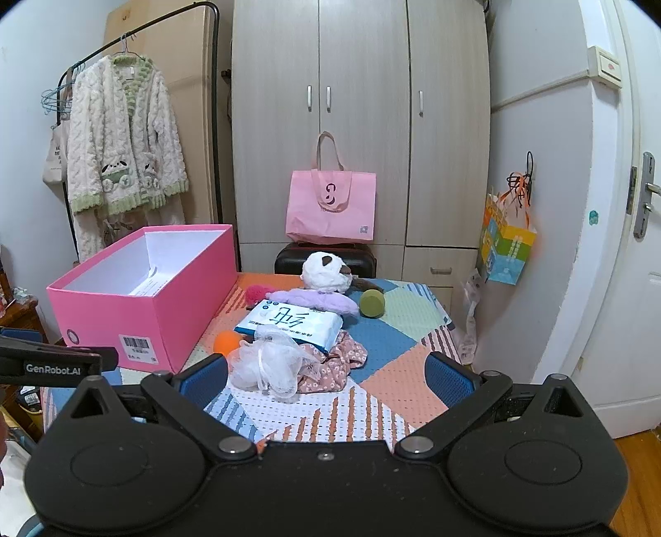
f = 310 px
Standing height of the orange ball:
3.8 cm
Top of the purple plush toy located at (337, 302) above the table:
5.3 cm
